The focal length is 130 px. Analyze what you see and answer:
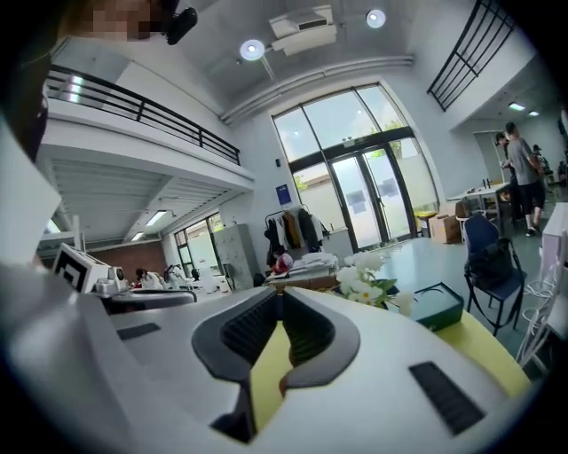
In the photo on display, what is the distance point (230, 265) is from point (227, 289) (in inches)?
27.53

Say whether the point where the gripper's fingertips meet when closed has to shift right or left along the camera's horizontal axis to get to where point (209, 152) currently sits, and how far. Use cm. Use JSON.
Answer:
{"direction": "left", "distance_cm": 129.7}

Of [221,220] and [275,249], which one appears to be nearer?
[275,249]

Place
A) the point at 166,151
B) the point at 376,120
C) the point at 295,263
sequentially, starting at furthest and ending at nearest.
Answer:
1. the point at 376,120
2. the point at 295,263
3. the point at 166,151

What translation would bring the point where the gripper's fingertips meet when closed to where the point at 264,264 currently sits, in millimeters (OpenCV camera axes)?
(-473, 1061, 3363)

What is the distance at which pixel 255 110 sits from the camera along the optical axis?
333.2 cm

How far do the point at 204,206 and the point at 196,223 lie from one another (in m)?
1.086

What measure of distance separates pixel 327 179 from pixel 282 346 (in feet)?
10.932

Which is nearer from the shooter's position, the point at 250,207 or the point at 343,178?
the point at 343,178

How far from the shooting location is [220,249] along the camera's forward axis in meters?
3.384

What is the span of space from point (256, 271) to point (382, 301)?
11.198ft

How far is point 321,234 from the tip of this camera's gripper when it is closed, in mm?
2558

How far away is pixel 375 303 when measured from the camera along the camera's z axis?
8.92 inches

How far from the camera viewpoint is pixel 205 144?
2344 millimetres

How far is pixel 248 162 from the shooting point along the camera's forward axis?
347.2 centimetres

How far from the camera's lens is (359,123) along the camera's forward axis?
8.902 ft

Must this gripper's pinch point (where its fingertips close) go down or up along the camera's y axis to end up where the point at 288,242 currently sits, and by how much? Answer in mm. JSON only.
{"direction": "down", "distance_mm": 354}

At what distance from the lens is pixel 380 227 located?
9.028 feet

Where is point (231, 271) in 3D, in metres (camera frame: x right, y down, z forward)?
(-1.342, 1.269, 3.242)

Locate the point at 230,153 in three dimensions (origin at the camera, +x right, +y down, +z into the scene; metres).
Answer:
(-1.413, -1.866, 3.237)

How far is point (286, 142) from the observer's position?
3385 millimetres

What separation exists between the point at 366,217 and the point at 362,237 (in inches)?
18.81

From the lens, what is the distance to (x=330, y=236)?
267.2cm

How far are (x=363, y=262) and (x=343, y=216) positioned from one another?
3022mm

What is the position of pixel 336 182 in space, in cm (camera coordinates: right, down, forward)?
(131.0, -99.4, 304.8)

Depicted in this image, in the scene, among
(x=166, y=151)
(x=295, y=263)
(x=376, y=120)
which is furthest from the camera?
(x=376, y=120)

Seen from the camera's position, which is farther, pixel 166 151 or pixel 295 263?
pixel 295 263
